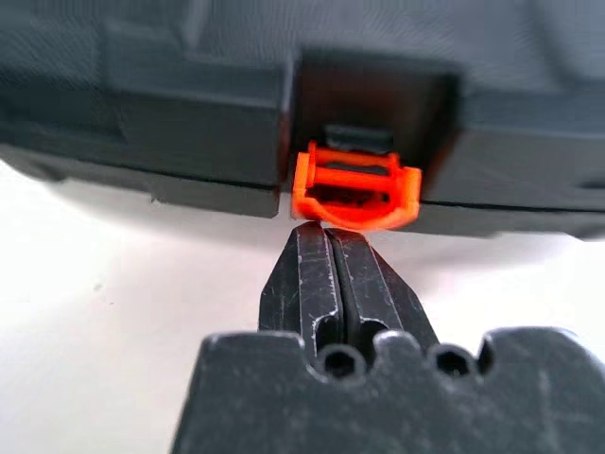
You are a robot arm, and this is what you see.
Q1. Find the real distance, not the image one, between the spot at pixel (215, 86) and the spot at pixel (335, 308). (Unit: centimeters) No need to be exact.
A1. 4

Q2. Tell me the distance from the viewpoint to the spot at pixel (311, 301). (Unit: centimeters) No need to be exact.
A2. 6

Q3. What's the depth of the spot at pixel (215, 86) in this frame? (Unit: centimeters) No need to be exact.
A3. 6

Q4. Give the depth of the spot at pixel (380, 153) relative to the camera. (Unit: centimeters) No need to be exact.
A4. 8

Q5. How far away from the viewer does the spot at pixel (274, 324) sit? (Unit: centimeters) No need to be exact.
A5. 6

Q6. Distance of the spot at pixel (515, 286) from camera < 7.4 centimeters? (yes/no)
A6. No

